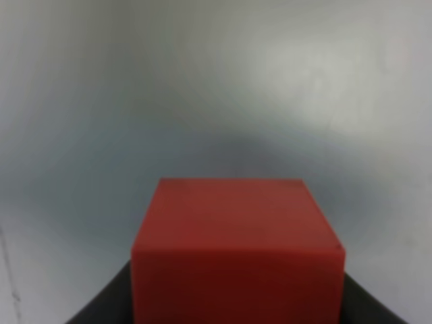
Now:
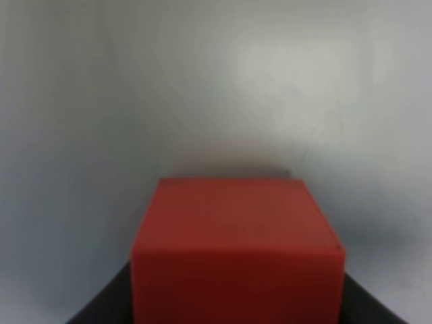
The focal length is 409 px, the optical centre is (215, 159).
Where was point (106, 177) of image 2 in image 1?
[169, 133]
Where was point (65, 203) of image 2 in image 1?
[134, 154]
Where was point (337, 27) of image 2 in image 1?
[365, 14]
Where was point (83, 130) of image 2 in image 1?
[153, 93]
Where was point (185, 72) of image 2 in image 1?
[238, 48]
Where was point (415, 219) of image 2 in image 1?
[426, 181]
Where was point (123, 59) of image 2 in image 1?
[189, 35]
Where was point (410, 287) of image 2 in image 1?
[421, 243]
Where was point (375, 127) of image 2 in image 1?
[394, 99]
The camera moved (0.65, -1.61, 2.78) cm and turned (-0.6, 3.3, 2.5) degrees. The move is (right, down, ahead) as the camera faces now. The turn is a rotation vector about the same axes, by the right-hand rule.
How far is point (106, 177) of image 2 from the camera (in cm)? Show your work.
In image 1: (169, 133)
Lens distortion: small
With the camera's turn undone = (169, 133) rotated by (0.6, -3.3, -2.5) degrees = (144, 131)
Shift in y = 131 - 177 = -46 px
Pixels from centre = 131 - 159 = -28 px
Depth = (focal length · move down - pixels from centre · move ahead) / shift = (409 · (-1.61) - (-28) · 2.78) / (-46) = (-658.49 - (-77.84)) / (-46) = -580.65 / (-46) = 12.6 cm
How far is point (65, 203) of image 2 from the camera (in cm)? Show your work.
In image 1: (134, 154)
Lens distortion: small
With the camera's turn undone = (134, 154) rotated by (0.6, -3.3, -2.5) degrees = (109, 154)
Shift in y = 154 - 203 = -49 px
Pixels from centre = 154 - 159 = -5 px
Depth = (focal length · move down - pixels from centre · move ahead) / shift = (409 · (-1.61) - (-5) · 2.78) / (-49) = (-658.49 - (-13.9)) / (-49) = -644.59 / (-49) = 13.2 cm
